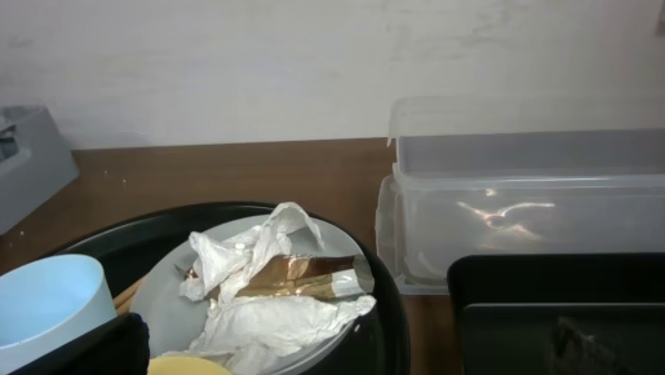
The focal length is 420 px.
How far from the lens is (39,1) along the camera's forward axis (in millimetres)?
582

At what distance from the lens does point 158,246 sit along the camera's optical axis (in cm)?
42.8

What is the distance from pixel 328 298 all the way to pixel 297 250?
0.077 m

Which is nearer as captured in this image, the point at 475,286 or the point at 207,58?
the point at 475,286

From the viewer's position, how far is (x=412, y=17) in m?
0.540

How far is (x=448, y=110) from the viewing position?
0.438 m

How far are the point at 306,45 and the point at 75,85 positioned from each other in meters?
0.362

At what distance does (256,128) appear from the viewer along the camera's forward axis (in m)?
0.644

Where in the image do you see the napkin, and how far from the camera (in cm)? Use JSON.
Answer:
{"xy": [274, 329], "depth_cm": 31.5}

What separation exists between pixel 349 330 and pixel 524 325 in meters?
0.127

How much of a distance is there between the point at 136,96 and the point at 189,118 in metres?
0.083

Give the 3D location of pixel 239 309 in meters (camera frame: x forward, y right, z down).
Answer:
(0.324, -0.071, 0.093)

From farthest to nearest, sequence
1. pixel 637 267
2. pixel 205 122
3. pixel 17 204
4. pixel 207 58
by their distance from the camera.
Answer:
pixel 205 122 > pixel 207 58 > pixel 17 204 > pixel 637 267

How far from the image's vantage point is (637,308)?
29.8 cm

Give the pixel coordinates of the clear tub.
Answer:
[581,197]

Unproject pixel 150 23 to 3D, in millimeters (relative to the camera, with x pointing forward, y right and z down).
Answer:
(580, -251, -226)

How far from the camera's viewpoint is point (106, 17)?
1.912 ft

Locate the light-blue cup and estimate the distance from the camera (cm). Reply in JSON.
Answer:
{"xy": [32, 313], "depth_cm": 27.7}

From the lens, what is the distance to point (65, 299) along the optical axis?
0.282 meters

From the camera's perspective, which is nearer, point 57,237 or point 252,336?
point 252,336
